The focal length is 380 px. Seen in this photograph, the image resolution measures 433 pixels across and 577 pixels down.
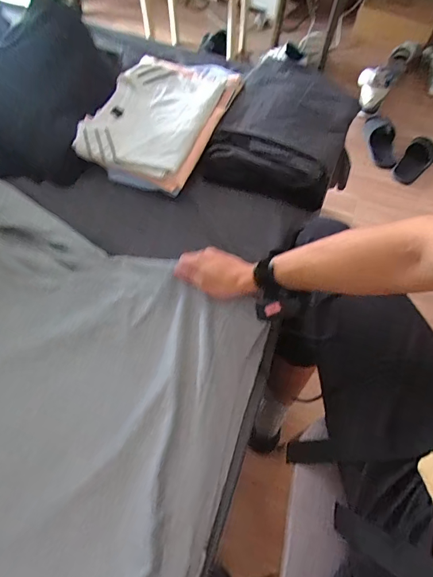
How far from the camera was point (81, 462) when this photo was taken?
0.542 m

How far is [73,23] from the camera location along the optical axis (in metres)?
0.853

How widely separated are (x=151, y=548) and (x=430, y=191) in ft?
4.597

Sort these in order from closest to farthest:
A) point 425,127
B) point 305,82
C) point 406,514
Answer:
point 406,514 < point 305,82 < point 425,127

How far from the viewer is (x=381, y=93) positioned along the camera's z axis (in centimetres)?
144.4

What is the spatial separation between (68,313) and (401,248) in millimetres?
519

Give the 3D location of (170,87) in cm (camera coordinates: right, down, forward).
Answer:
(-10.2, -44.8, 84.0)

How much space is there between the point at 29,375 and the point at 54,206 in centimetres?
33.6

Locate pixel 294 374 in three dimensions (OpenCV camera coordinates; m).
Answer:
(0.159, 0.176, 0.767)

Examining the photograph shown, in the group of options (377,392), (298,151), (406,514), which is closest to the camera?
(406,514)

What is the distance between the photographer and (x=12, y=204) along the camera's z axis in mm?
733

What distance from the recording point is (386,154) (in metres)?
1.417

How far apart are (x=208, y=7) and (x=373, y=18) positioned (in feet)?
2.510

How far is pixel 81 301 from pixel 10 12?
92.5 cm

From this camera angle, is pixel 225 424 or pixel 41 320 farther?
pixel 41 320

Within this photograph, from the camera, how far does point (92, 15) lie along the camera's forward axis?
6.016ft

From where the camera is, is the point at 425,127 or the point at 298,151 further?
the point at 425,127

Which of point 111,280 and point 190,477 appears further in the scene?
point 111,280

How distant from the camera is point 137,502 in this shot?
0.508 m

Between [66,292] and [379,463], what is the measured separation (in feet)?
1.787

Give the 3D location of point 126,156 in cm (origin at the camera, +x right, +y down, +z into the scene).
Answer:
(-18.1, -26.5, 76.0)

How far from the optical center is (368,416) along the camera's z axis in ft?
1.658

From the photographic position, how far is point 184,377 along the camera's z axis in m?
0.583
